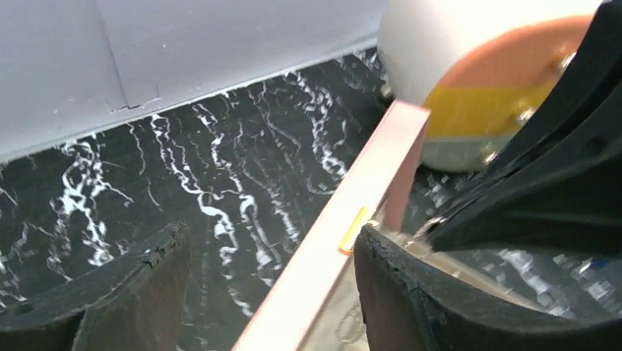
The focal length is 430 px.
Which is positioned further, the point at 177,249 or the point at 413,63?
the point at 413,63

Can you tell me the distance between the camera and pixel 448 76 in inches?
16.63

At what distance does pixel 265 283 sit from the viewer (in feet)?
1.562

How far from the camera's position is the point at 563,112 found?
0.579 feet

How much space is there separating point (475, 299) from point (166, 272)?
3.01 inches

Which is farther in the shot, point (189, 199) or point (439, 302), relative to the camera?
point (189, 199)

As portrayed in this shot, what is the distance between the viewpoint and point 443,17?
444 mm

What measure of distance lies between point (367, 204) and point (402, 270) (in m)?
0.166

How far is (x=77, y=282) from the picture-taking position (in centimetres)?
8.6

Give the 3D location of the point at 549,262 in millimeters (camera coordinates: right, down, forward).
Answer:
(293, 107, 544)

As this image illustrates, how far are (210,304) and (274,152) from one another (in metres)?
0.216

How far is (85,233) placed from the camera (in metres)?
0.474

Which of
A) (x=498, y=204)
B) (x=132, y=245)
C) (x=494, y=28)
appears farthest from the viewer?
(x=132, y=245)

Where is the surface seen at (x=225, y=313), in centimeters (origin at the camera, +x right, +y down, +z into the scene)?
(-9.2, 14.9, 45.2)

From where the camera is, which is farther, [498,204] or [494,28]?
[494,28]

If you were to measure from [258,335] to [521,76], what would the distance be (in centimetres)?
36.5

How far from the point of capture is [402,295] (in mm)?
93

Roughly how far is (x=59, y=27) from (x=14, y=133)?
167 millimetres

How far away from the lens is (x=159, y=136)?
0.561 metres

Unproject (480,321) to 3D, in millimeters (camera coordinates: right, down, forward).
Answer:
(26, 22, 67)

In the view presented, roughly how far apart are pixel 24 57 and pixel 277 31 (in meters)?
0.324

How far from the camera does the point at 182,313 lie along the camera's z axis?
445 mm

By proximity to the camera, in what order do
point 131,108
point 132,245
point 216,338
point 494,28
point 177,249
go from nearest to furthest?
point 177,249 → point 494,28 → point 216,338 → point 132,245 → point 131,108
